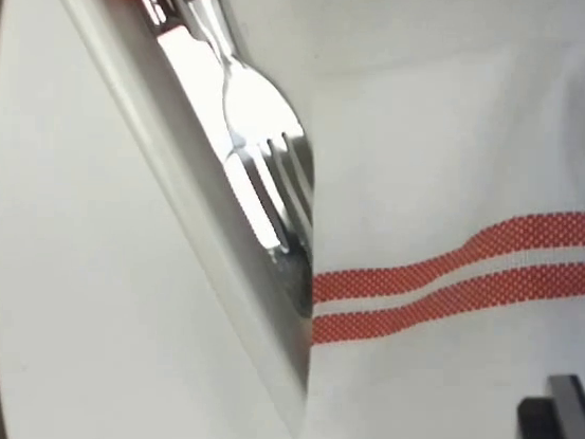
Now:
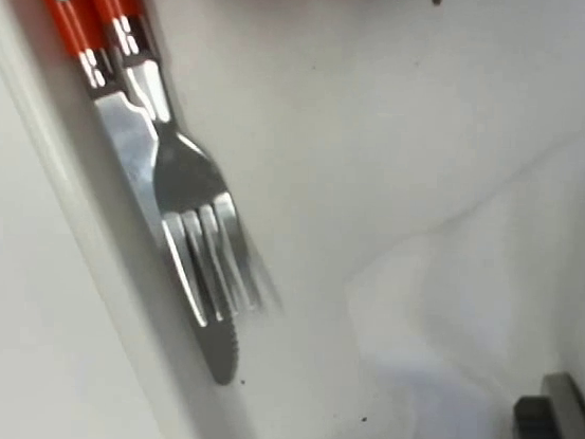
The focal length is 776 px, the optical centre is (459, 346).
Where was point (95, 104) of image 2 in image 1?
[159, 41]
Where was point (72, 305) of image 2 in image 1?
[147, 255]
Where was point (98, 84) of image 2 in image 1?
[160, 20]
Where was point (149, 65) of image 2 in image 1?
out of view
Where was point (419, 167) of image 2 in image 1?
[484, 70]
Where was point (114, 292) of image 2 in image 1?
[193, 227]
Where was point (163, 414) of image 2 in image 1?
[251, 348]
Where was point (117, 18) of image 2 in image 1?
out of view
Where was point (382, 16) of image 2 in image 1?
out of view
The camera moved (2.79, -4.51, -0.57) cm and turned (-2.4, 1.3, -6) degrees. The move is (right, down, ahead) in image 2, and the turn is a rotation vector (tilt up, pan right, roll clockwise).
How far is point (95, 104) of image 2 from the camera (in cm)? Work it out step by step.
In image 1: (159, 41)
Lens distortion: small
With the camera's turn undone = (159, 41) rotated by (2.4, -1.3, 6) degrees = (169, -32)
Parallax in y = -32 − 104 = -136 px
Pixels from centre = -32 − 346 = -378 px
Depth = (focal length × move down − pixels from centre × move ahead) ÷ parallax = (776 × (-4.51) − (-378) × (-0.57)) ÷ (-136) = (-3499.76 − 215.46) ÷ (-136) = -3715.22 ÷ (-136) = 27.3 cm
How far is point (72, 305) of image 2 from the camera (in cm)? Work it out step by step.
In image 1: (147, 255)
Lens distortion: small
With the camera's turn undone = (147, 255) rotated by (2.4, -1.3, 6) degrees = (137, 187)
Parallax in y = 187 − 305 = -118 px
Pixels from centre = 187 − 346 = -159 px
Depth = (focal length × move down − pixels from centre × move ahead) ÷ parallax = (776 × (-4.51) − (-159) × (-0.57)) ÷ (-118) = (-3499.76 − 90.63) ÷ (-118) = -3590.39 ÷ (-118) = 30.4 cm
